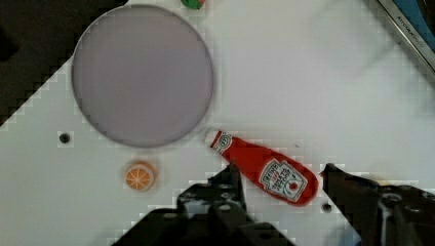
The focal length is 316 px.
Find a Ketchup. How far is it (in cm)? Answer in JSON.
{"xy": [262, 166], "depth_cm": 51.9}
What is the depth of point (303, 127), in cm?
56.6
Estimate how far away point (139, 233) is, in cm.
9.4
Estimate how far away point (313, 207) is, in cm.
56.8
